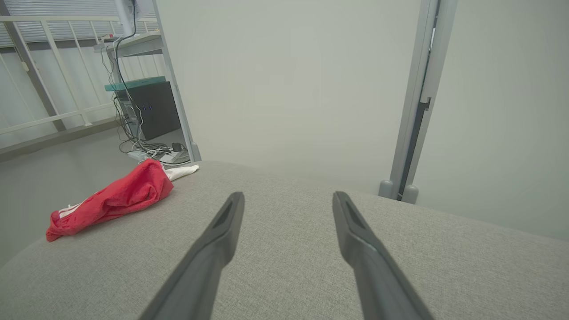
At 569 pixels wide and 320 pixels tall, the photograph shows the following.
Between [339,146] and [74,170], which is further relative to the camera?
[74,170]

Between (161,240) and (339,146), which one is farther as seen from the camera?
(339,146)

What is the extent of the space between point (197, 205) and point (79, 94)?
309.1 cm

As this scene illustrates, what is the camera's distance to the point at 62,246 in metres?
0.368

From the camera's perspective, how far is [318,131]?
0.770 m

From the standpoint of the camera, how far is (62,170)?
164.5 cm

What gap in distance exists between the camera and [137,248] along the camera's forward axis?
339 millimetres

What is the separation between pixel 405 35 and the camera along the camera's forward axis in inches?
20.62

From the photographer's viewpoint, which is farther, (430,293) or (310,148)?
(310,148)

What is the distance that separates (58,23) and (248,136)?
8.989ft

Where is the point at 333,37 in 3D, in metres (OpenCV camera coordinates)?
(0.138, -0.396, 0.610)

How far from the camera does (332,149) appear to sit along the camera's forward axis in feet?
2.530

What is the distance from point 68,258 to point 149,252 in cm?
14.6

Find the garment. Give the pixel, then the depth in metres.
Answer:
(116,195), 0.386 metres

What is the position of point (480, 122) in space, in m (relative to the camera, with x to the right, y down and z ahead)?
(0.481, -0.136, 0.520)

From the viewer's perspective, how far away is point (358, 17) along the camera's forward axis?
1.828ft

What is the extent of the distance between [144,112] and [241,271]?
7.404ft

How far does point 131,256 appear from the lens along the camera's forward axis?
12.76 inches
